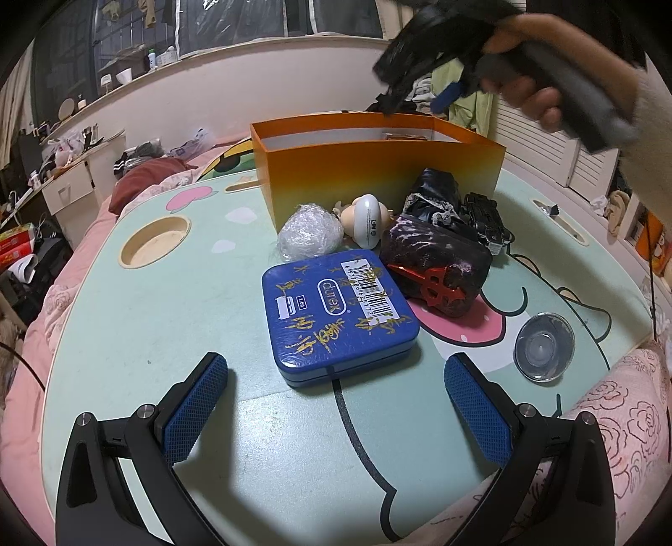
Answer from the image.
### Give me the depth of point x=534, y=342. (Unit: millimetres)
Looks like 103 mm.

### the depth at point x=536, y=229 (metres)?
Approximately 0.212 m.

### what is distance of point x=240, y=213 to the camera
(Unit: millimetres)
Maybe 214 mm.

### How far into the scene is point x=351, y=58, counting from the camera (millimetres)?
Approximately 1012 mm.

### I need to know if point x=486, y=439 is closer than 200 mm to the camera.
Yes

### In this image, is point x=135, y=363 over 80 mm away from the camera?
Yes

